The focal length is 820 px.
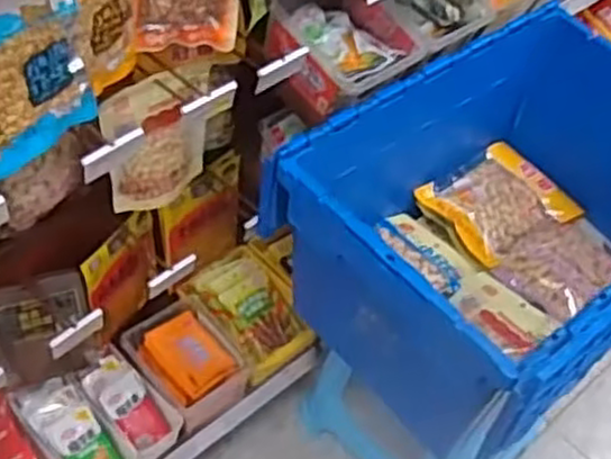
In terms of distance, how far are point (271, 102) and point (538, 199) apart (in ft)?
1.493

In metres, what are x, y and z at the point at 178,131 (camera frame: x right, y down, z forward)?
(-0.177, -0.136, 1.133)

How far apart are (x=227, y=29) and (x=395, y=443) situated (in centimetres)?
79.4

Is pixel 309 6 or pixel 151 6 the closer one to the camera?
pixel 151 6

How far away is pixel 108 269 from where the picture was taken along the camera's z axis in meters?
1.248

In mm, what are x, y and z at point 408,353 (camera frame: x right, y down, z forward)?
(131, 158, 1043)

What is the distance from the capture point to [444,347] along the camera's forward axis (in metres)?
0.946

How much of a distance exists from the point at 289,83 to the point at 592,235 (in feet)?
1.835

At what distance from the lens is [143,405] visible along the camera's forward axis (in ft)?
4.350

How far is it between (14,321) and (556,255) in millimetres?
837

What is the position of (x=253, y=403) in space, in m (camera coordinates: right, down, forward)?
(-0.093, 0.308, 1.451)

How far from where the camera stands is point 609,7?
167.3 cm

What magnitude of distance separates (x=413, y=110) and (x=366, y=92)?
0.110 meters

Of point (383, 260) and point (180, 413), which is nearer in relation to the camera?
point (383, 260)

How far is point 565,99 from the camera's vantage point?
4.249 ft

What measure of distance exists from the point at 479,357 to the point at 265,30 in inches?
21.60

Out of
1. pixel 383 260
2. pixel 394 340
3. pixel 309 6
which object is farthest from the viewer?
pixel 309 6

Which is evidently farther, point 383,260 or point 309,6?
point 309,6

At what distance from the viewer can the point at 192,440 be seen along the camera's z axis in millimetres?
1381

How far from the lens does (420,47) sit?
1.149 meters

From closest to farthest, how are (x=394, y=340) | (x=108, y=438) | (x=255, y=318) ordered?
(x=394, y=340) → (x=108, y=438) → (x=255, y=318)

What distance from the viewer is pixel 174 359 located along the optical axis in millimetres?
1365

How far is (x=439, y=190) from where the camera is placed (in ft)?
4.294
